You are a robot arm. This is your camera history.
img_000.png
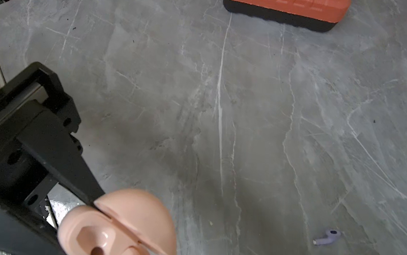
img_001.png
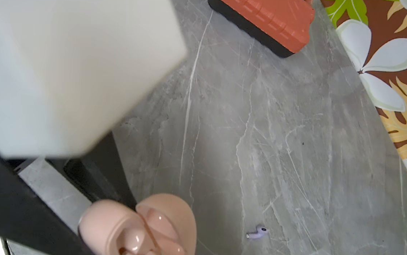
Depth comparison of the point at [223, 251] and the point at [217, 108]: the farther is the point at [217, 108].
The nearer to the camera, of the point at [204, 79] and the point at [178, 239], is the point at [178, 239].
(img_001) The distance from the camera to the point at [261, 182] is 39.2cm.
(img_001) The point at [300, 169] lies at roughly 44.0cm from the camera.
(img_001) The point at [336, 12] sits 65.2cm from the camera.
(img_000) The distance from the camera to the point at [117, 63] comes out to 38.0cm.
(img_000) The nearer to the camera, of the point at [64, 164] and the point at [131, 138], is the point at [64, 164].
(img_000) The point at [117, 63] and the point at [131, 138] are 12.5cm apart.
